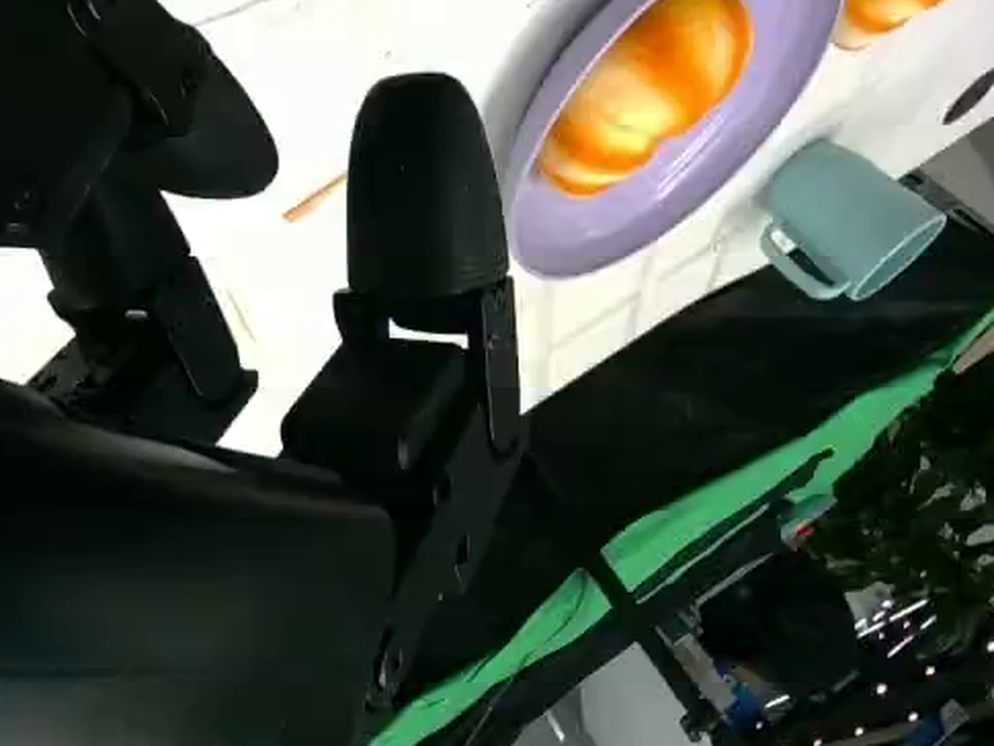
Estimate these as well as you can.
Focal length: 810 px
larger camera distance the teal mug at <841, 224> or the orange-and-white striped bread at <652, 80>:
The teal mug.
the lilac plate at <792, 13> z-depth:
38.0 cm.
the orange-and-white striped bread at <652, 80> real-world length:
10.3 cm.
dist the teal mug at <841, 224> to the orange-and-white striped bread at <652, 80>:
28.3 cm.
